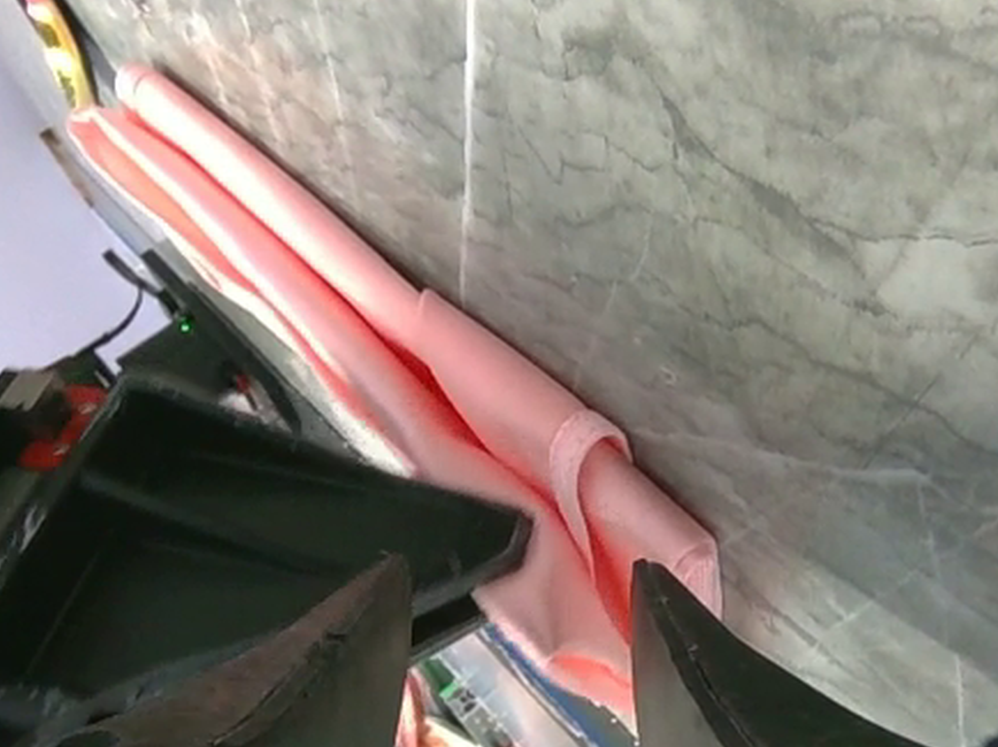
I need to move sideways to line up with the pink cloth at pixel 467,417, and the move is 1.2cm left.
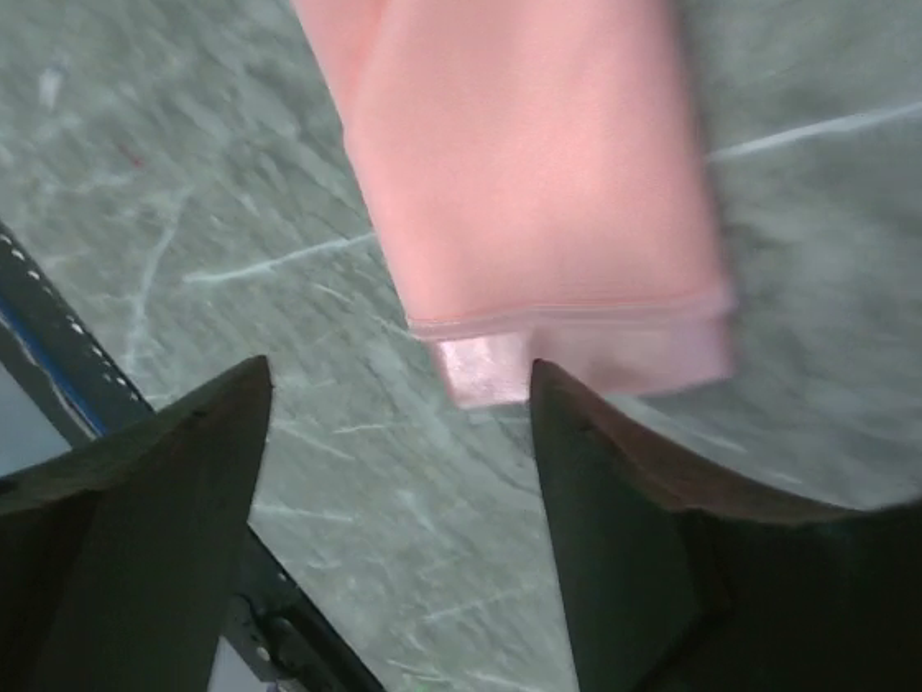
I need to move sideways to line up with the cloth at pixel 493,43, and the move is 2.1cm right.
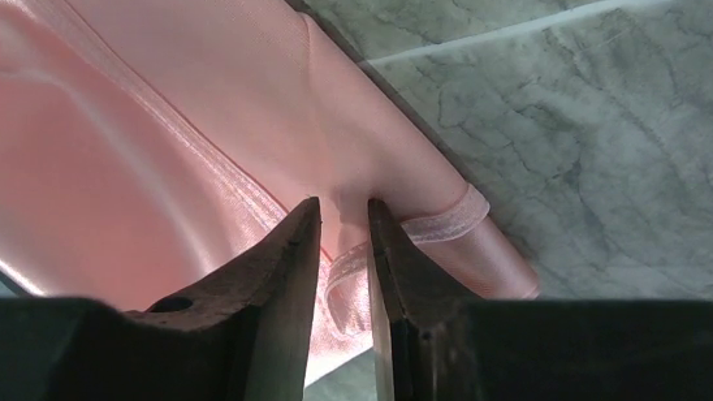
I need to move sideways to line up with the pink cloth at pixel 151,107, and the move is 6.3cm left.
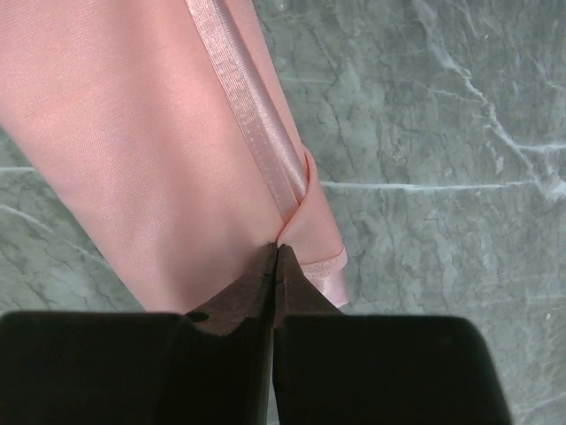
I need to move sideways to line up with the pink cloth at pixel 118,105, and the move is 4.9cm left.
